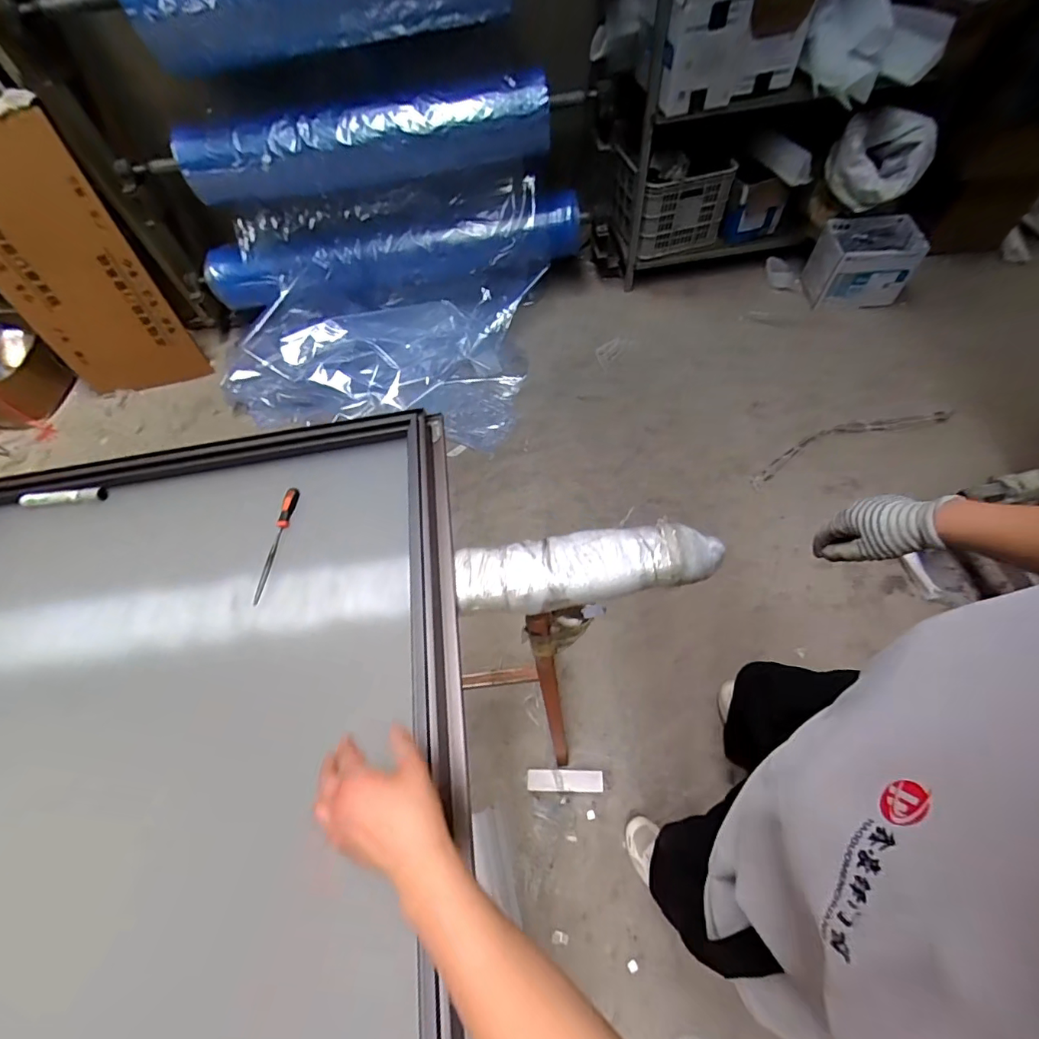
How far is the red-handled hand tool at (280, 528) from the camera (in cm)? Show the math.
Opposite edges: (294, 488), (253, 606)
Physical size across the view ≈ 16.6 cm
Apparent size = √((294 - 253)² + (606 - 488)²) = 125 px
Focal length ≈ 490 px
Distance from the camera = focal length × physical size / apparent size = 490 × 16.6 / 125 = 65.1 cm
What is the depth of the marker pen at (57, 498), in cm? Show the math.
Opposite edges: (18, 502), (108, 493)
Physical size across the view ≈ 13.4 cm
Apparent size = √((108 - 18)² + (502 - 493)²) = 90 px
Distance from the camera = focal length × physical size / apparent size = 490 × 13.4 / 90 = 73.0 cm
